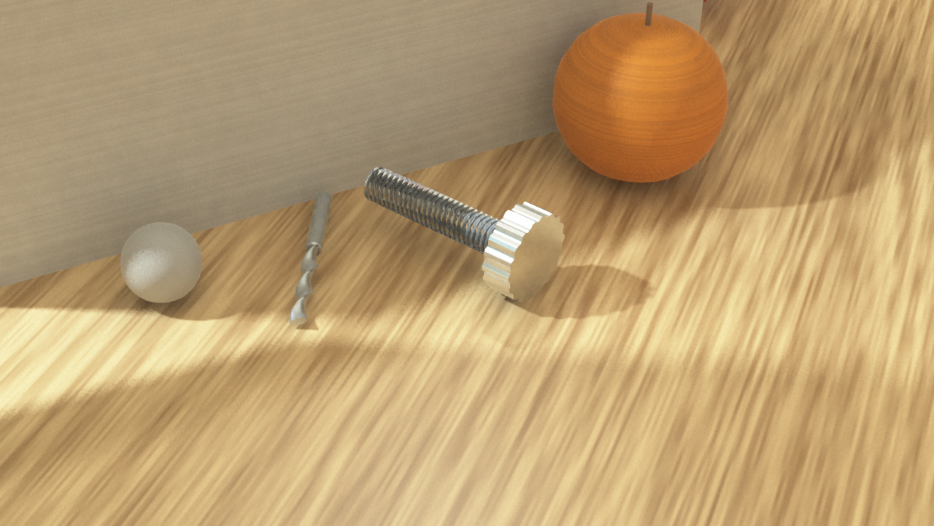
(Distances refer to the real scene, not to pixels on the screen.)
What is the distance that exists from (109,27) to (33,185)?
71mm

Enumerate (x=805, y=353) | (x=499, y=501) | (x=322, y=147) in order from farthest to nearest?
(x=322, y=147)
(x=805, y=353)
(x=499, y=501)

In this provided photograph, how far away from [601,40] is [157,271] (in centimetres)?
22.0

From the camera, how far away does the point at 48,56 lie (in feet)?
2.016

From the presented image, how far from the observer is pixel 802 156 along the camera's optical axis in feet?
2.513

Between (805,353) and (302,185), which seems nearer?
(805,353)

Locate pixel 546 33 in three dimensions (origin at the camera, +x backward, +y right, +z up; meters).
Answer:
(-0.742, 0.036, 0.105)

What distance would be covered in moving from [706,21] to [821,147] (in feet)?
0.454

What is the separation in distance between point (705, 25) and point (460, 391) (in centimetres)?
34.7

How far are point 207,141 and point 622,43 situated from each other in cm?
18.3

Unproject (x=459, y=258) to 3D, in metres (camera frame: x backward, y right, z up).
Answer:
(-0.685, -0.003, 0.002)

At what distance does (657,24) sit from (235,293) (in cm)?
22.0

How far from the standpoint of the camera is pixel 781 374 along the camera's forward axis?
2.058ft

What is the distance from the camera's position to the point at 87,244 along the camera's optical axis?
0.667 meters

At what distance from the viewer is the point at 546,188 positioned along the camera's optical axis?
734 mm

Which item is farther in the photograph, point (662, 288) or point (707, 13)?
point (707, 13)

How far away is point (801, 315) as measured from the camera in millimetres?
660

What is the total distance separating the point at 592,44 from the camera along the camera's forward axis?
709 millimetres

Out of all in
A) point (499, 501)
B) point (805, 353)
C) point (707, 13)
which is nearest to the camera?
point (499, 501)

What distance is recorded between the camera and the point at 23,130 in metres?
0.625

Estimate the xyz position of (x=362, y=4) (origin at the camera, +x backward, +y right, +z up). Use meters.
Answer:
(-0.679, -0.044, 0.108)

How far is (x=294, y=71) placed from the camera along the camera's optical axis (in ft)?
2.225
